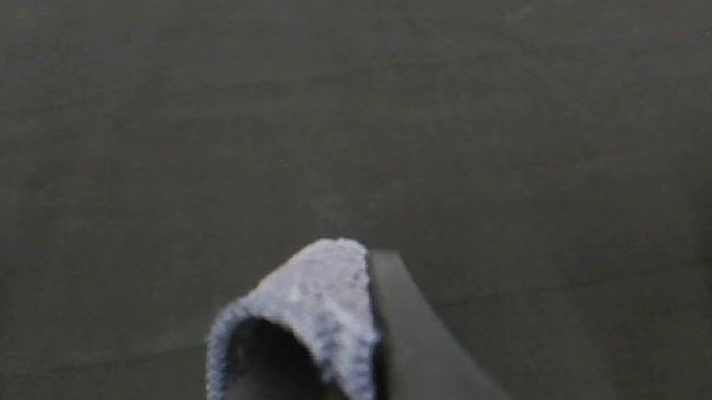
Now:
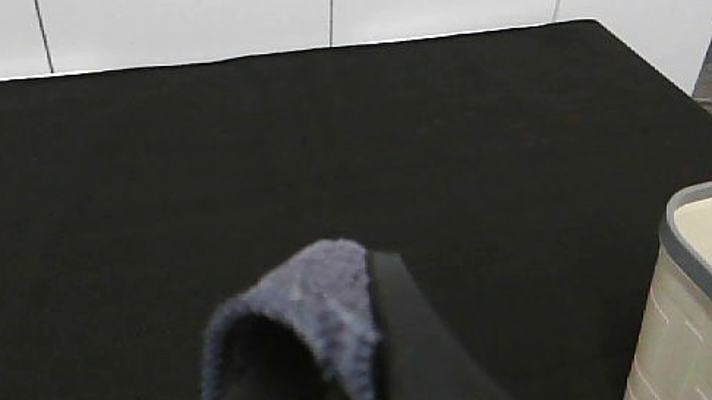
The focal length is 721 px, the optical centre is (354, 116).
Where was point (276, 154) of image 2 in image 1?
[350, 39]
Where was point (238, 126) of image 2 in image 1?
[311, 9]
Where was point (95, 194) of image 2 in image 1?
[165, 73]
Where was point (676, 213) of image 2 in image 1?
out of view
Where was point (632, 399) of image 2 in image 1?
out of view
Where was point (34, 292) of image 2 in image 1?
[104, 167]
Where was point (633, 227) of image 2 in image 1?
out of view
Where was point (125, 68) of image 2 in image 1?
out of view
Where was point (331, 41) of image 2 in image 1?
out of view
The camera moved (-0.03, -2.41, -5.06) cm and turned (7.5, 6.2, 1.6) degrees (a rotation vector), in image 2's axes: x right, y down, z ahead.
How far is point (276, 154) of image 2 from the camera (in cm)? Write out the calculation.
In image 1: (350, 39)
Lens distortion: small
Corrected for the turn = (350, 39) rotated by (-7.5, -6.2, -1.6) degrees = (271, 135)
Disparity in y = 135 - 154 = -19 px
Pixels from centre = 135 - 116 = 19 px
Depth = (focal length × move down - pixels from centre × move ahead) / disparity = (721 × (-2.41) - 19 × (-5.06)) / (-19) = (-1737.61 - (-96.14)) / (-19) = -1641.47 / (-19) = 86.4 cm
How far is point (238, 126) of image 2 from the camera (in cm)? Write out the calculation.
In image 1: (311, 9)
Lens distortion: small
Corrected for the turn = (311, 9) rotated by (-7.5, -6.2, -1.6) degrees = (231, 106)
Disparity in y = 106 - 126 = -20 px
Pixels from centre = 106 - 116 = -10 px
Depth = (focal length × move down - pixels from centre × move ahead) / disparity = (721 × (-2.41) - (-10) × (-5.06)) / (-20) = (-1737.61 - 50.6) / (-20) = -1788.21 / (-20) = 89.4 cm
